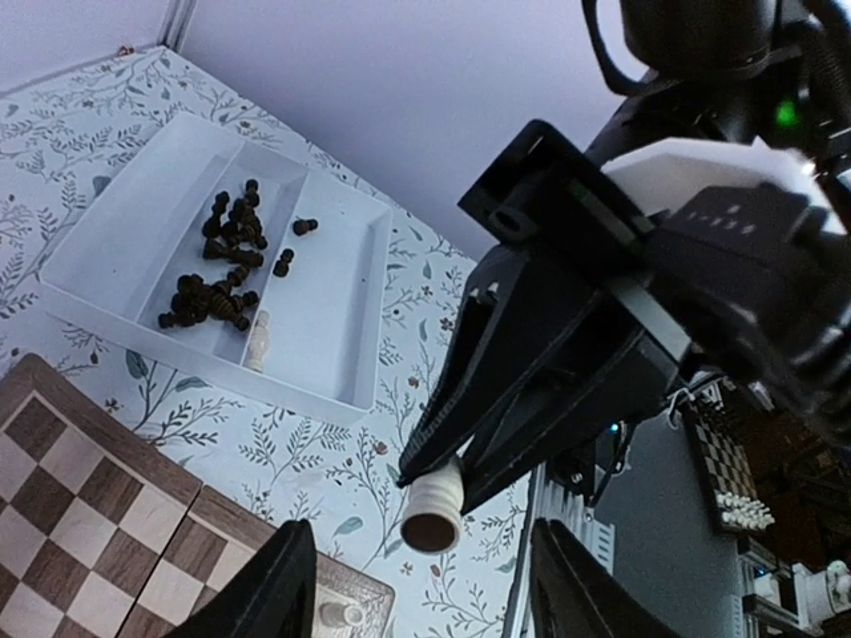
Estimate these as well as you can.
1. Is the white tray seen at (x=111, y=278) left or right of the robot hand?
left
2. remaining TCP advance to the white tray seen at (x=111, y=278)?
0.22 m
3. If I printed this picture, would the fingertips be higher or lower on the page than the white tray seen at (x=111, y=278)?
lower
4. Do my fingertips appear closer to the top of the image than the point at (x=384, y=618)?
yes
